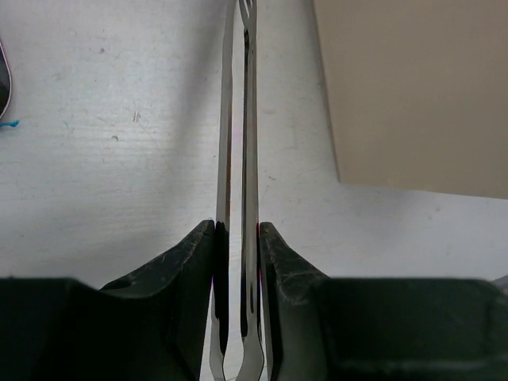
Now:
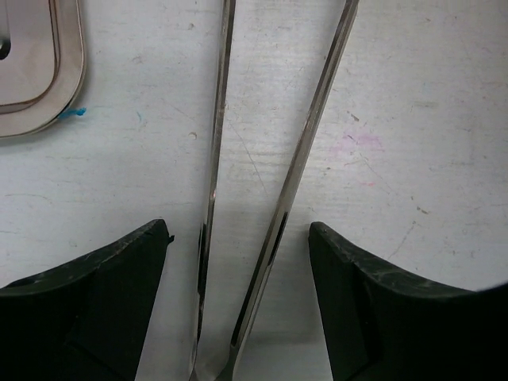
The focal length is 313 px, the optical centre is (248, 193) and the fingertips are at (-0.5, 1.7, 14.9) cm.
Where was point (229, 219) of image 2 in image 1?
[150, 198]
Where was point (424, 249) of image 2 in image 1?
[274, 202]
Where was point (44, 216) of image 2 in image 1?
out of view
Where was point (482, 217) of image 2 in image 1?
[303, 178]
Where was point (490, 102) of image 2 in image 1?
[302, 110]
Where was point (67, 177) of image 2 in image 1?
[3, 179]
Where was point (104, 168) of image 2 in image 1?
[39, 169]
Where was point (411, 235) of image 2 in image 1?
[266, 194]
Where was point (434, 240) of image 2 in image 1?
[279, 196]
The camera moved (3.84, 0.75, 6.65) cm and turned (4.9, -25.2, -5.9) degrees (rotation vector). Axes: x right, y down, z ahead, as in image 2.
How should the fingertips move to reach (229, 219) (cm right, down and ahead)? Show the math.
Match in image 1: (150, 198)
Lens distortion: small
Without the rotation = (150, 198) rotated by (-4.9, 25.2, 5.9) degrees = (289, 222)
Shift in x = 289 − 229 = 60 px
Pixels from centre = 289 − 248 = 41 px
Depth = (focal length × move right − pixels from centre × move ahead) / shift = (313 × 3.84 − 41 × 6.65) / 60 = (1201.92 − 272.65) / 60 = 929.27 / 60 = 15.5 cm
Right of the camera = (x − centre x) × depth / focal length = (229 − 248) × 15.5 / 313 = -0.9 cm
Down from the camera = (y − centre y) × depth / focal length = (219 − 193) × 15.5 / 313 = 1.3 cm
Offset = (right, down, depth) − fingertips = (-0.9, 1.3, 15.5) − (-0.5, 1.7, 14.9) = (-0.4, -0.4, 0.6) cm
Between the fingers? maybe
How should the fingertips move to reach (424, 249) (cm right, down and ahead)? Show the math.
Match in image 1: (274, 202)
Lens distortion: small
Without the rotation = (274, 202) rotated by (-4.9, 25.2, 5.9) degrees = (426, 244)
Shift in y = 244 − 249 = -5 px, too small to triangulate
Depth ≈ 15.4 cm
Right of the camera = (x − centre x) × depth / focal length = (424 − 248) × 15.4 / 313 = 8.7 cm
Down from the camera = (y − centre y) × depth / focal length = (249 − 193) × 15.4 / 313 = 2.8 cm
Offset = (right, down, depth) − fingertips = (8.7, 2.8, 15.4) − (-0.5, 1.7, 14.9) = (9.2, 1.1, 0.5) cm
Between the fingers? no
